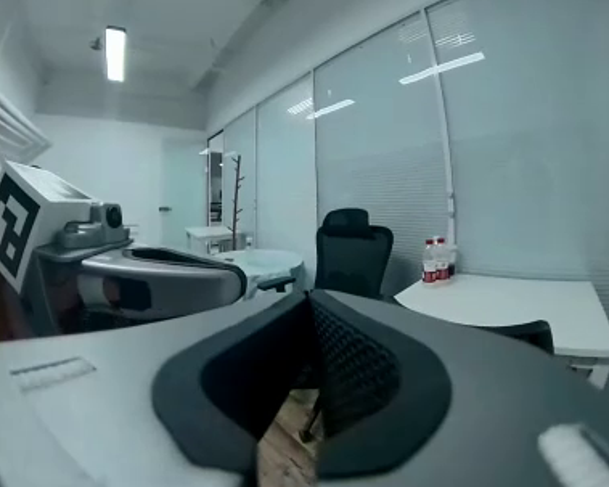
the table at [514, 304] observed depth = 0.72 metres
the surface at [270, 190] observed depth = 2.43 metres
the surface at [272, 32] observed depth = 1.99 metres
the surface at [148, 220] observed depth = 3.63 metres
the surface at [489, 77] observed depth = 0.80 metres
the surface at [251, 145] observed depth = 2.63 metres
